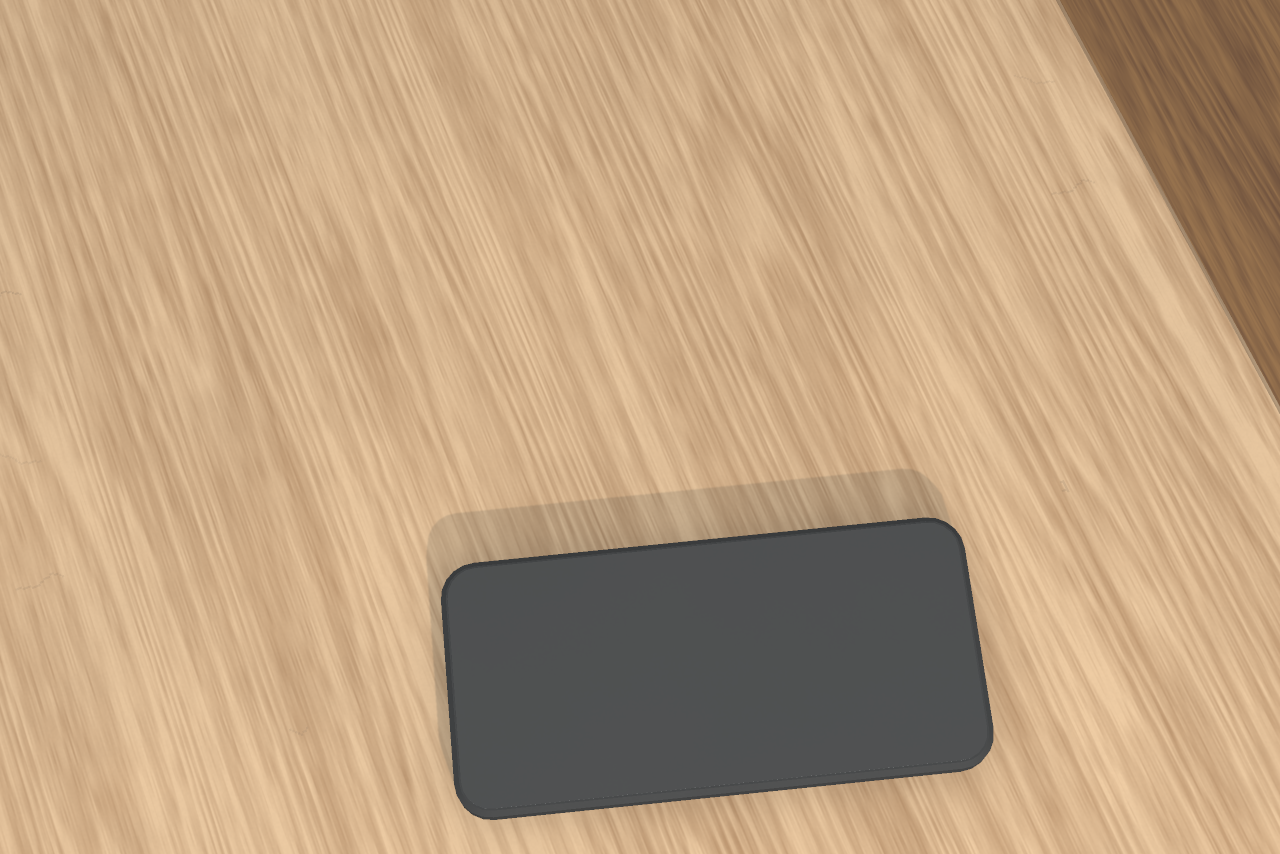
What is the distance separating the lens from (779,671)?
54.1 centimetres

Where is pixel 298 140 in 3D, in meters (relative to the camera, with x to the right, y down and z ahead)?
(-0.101, -0.085, 0.603)

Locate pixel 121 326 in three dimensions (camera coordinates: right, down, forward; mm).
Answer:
(-149, -29, 584)

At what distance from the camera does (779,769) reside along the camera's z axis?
53.3 centimetres

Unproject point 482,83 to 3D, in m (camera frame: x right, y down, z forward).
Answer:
(-0.047, -0.103, 0.609)

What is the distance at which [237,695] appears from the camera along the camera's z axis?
0.549 meters

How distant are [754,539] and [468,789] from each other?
0.102 metres

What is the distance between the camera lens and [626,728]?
0.537m

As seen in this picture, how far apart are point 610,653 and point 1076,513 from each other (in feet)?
0.445

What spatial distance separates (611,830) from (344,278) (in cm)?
17.7

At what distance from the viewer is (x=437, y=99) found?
607 millimetres

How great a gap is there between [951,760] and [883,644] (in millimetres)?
35

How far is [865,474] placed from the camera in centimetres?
56.8

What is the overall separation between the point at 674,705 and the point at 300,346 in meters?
0.150

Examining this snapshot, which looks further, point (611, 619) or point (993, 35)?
point (993, 35)

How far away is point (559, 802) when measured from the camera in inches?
20.89

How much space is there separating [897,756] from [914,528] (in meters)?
0.063

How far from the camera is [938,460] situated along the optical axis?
1.867 ft

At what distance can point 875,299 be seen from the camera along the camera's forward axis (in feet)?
1.919
